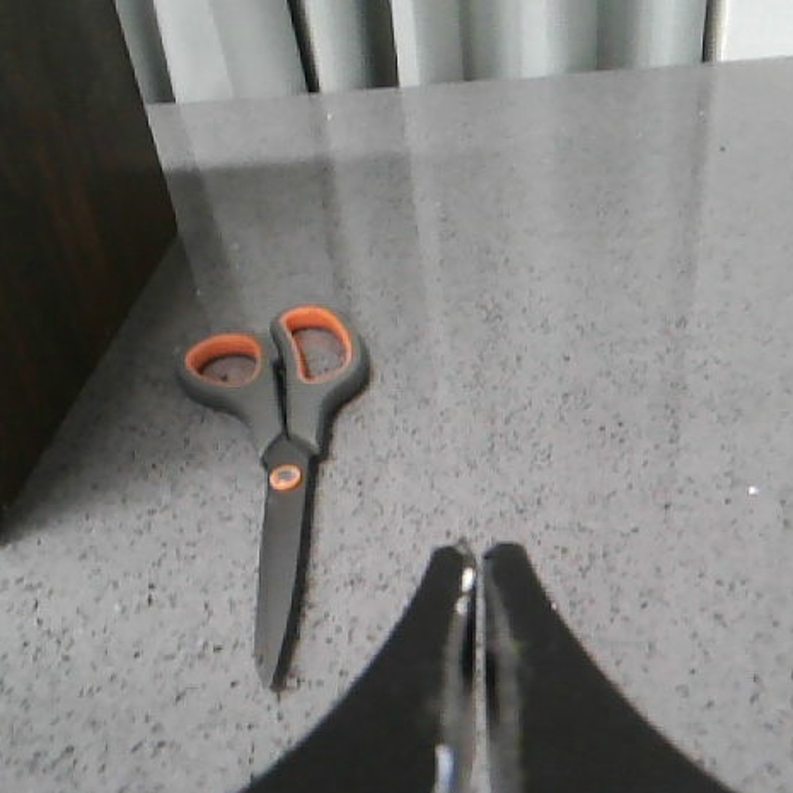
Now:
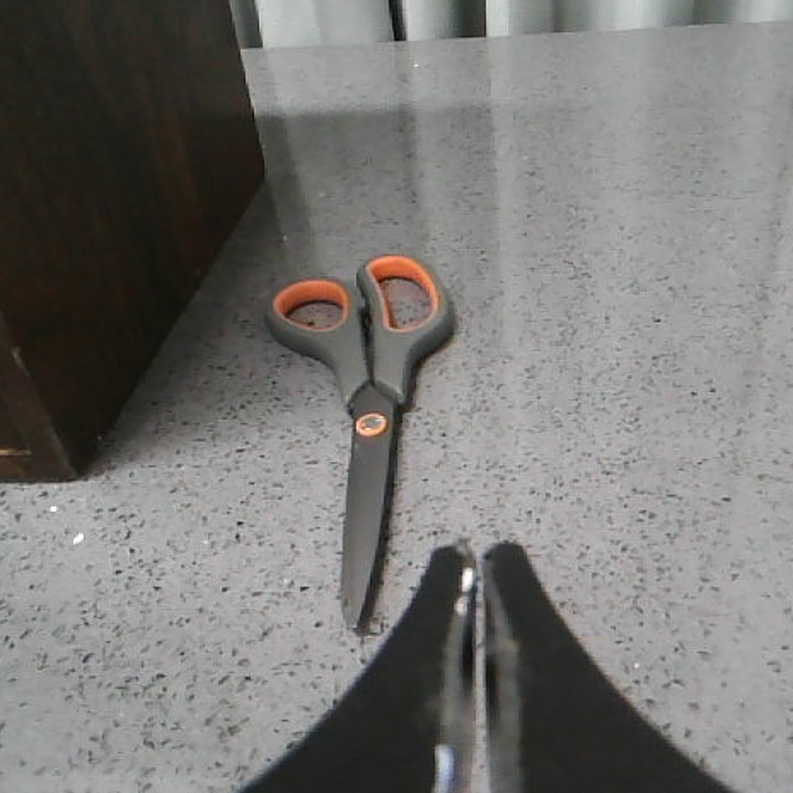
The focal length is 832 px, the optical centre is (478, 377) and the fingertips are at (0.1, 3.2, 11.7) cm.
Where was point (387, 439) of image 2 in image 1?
[302, 490]
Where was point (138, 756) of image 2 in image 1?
out of view
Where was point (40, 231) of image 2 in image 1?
out of view
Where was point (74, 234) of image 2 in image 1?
out of view
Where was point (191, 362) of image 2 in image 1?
[101, 423]
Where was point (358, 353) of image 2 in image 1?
[272, 406]
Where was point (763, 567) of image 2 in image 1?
[670, 593]
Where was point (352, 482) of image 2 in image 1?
[267, 537]
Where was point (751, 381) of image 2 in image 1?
[656, 413]
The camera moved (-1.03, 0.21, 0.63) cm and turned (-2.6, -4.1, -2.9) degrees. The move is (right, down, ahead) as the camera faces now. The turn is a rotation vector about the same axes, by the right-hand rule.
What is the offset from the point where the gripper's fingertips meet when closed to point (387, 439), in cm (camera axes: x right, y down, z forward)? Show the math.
In image 1: (302, 490)
Lens distortion: small
Corrected for the turn = (302, 490) rotated by (2.6, 4.1, 2.9) degrees = (360, 443)
Parallax in x = 360 − 387 = -27 px
Pixels from centre = 360 − 478 = -118 px
Depth = (focal length × move right − pixels from centre × move ahead) ÷ parallax = (832 × (-1.03) − (-118) × 0.63) ÷ (-27) = (-856.96 − (-74.34)) ÷ (-27) = -782.62 ÷ (-27) = 29.0 cm
Right of the camera = (x − centre x) × depth ÷ focal length = (387 − 478) × 29.0 ÷ 832 = -3.2 cm
Down from the camera = (y − centre y) × depth ÷ focal length = (439 − 377) × 29.0 ÷ 832 = 2.2 cm
Offset = (right, down, depth) − fingertips = (-3.2, 2.2, 29.0) − (0.1, 3.2, 11.7) = (-3.3, -1.0, 17.3) cm
Would closing now pinch that exact spot? no
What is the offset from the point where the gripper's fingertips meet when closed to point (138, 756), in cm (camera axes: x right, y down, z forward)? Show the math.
In image 1: out of view, so can't triangulate
Depth ≈ 21.2 cm
Right of the camera ≈ -8.6 cm
Down from the camera ≈ 9.5 cm
Offset = (right, down, depth) − fingertips = (-8.6, 9.5, 21.2) − (0.1, 3.2, 11.7) = (-8.7, 6.3, 9.5) cm
Would closing now pinch that exact spot? no
